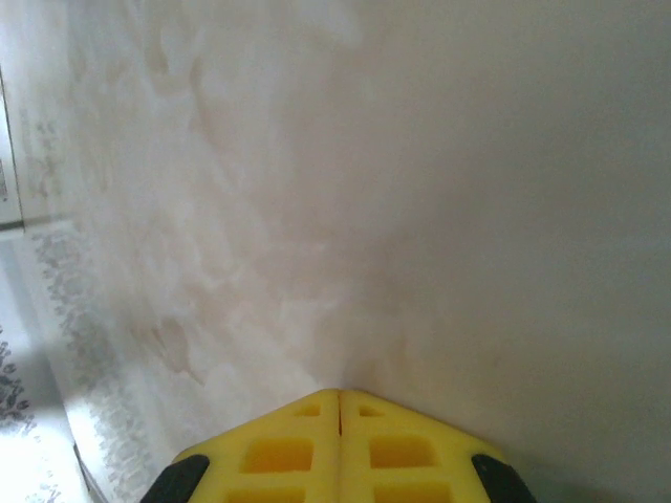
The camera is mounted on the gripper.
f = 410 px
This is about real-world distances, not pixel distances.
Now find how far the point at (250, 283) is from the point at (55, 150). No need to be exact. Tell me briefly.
Somewhere around 0.19 metres.
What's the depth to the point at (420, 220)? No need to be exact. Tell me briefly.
0.07 metres, roughly.
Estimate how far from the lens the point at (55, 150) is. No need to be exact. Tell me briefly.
I'd estimate 0.23 metres.
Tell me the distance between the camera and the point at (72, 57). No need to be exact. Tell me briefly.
Looks like 0.17 metres.
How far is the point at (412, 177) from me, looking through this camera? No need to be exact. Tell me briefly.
Roughly 0.07 metres from the viewpoint.
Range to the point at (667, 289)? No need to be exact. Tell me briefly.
Looks like 0.05 metres.
